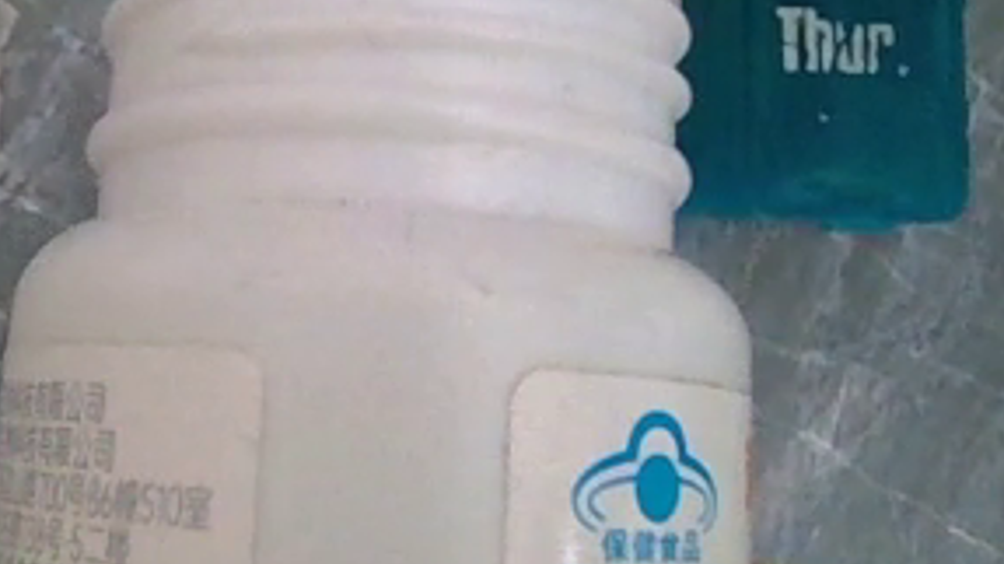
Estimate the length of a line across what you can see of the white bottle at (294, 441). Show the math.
Real size ≈ 4.0 cm
Edges: (1, 441), (746, 441)
Size in the image = 746 - 1 = 745 px
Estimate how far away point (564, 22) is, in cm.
7.2
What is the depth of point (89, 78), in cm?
15.4
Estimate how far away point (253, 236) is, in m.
0.067
